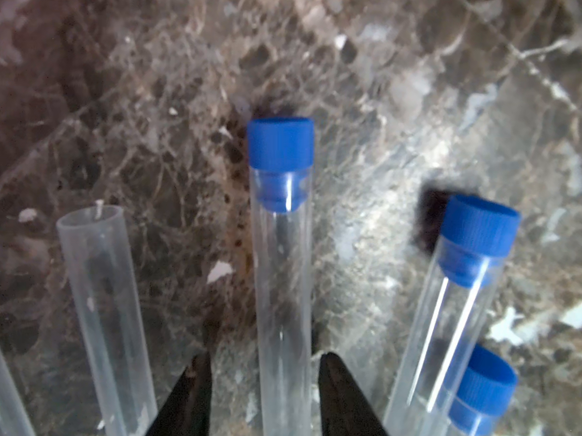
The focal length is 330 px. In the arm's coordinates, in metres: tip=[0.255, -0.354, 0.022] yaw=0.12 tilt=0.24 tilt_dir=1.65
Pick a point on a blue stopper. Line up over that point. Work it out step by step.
Blue stopper: at (280, 143)
Spot straight below the gripper: (261, 361)
Error right in the picture ≈ 0.004 m
Error up in the picture ≈ 0.063 m
Picture right, in the arm's axes = (cos(yaw), sin(yaw)) = (cos(0.12), sin(0.12)) = (0.993, 0.120)
Picture up, in the arm's axes = (-sin(yaw), cos(yaw)) = (-0.120, 0.993)
Move = error right × picture right + error up × picture up = 0.004 × (0.993, 0.120) + 0.063 × (-0.120, 0.993) = (-0.004, 0.063) m
Target = tip + move = (0.255, -0.354) + (-0.004, 0.063) = (0.251, -0.291) m
Length of the move = √((-0.004)² + 0.063²) = 0.063 m
Lined up before the move (within 0.02 m)? 0.063 ≥ 0.02, so no
